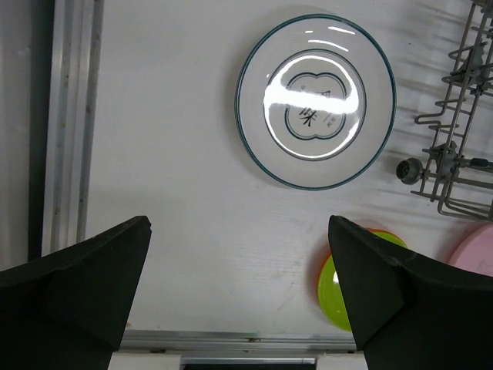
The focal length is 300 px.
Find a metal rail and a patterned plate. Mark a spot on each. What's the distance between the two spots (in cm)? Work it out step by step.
Metal rail: at (73, 116), depth ≈ 33.8 cm
Patterned plate: at (316, 101), depth ≈ 36.7 cm
Gap across the image ≈ 28.1 cm
Depth gap = 36.7 − 33.8 = 2.9 cm
Straight-line distance = √(gap across the image² + depth gap²) = √(28.1² + 2.9²) = 28.2 cm
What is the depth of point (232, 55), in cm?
34.8
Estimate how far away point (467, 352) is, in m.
0.06
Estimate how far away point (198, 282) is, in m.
0.40
